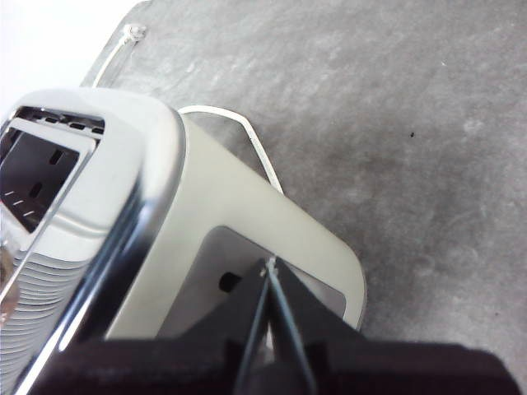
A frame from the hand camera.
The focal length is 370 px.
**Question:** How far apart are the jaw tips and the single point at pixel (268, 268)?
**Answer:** 0.3 inches

